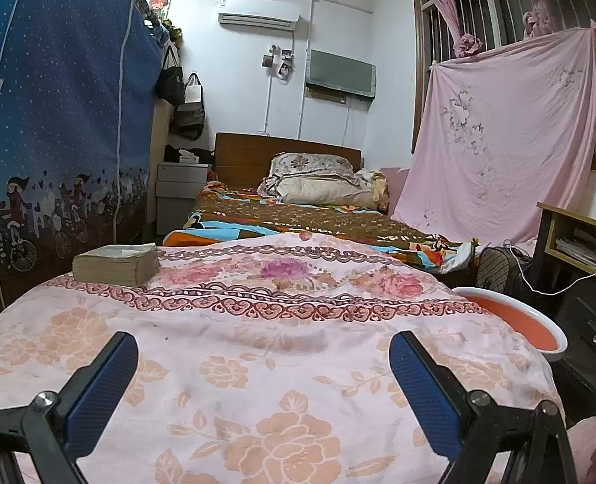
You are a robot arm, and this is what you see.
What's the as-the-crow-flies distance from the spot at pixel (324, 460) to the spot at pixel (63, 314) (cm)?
About 24.9 cm.

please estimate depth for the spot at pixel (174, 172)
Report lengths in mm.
About 2144 mm.

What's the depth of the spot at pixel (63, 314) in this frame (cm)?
About 20.1 cm.

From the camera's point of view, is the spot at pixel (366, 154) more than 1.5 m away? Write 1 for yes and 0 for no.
1

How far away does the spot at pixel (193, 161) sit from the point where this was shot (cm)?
About 225.7 cm.

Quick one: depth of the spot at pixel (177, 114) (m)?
About 2.340 m.

